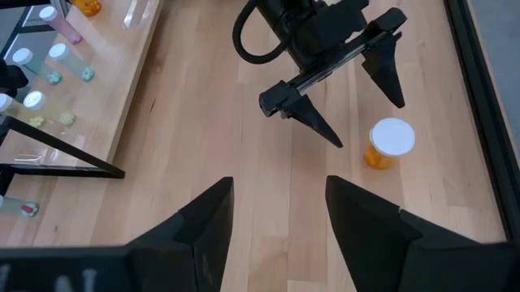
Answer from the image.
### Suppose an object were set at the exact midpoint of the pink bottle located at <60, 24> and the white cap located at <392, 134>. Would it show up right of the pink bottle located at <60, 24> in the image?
yes

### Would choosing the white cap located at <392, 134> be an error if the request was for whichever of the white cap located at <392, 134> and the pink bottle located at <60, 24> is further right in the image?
no

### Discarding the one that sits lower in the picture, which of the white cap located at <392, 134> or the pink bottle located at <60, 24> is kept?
the pink bottle

